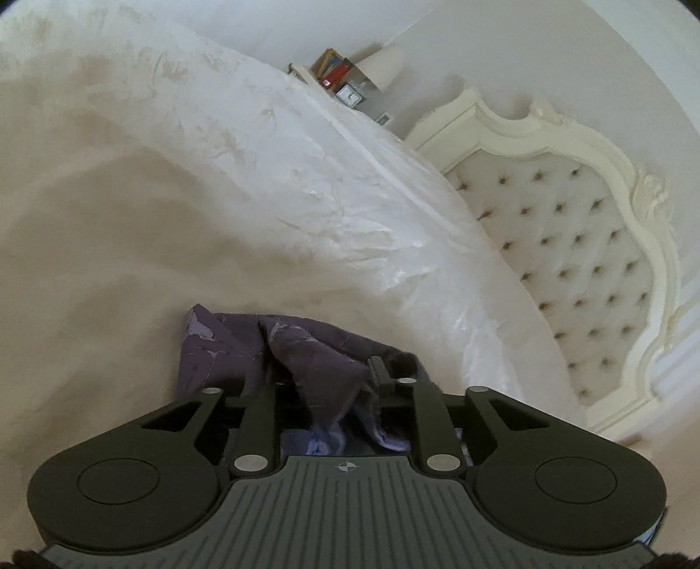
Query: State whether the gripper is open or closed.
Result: The gripper's jaws are partly open, with purple fabric between them.
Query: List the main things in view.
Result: Gripper, purple patterned garment, pale bedspread, tufted headboard, lamp, bedside table
Query: As seen in the photo, which lies farther from the camera: the white bedspread at 131,219 or the cream tufted headboard at 582,245?
Result: Farther: the cream tufted headboard
Query: Find the distance between the lamp at 385,66 and the camera. (Unit: inches)
Result: 49.5 inches.
Query: What's the distance from my viewpoint to pixel 279,235, in inches?
Result: It's 12.2 inches away.
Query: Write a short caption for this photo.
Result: Gripper at a purple garment on a bed
Query: Which one is farther, camera-wise: the purple patterned garment at 228,346 or pixel 470,142?
Result: Pixel 470,142 is deeper.
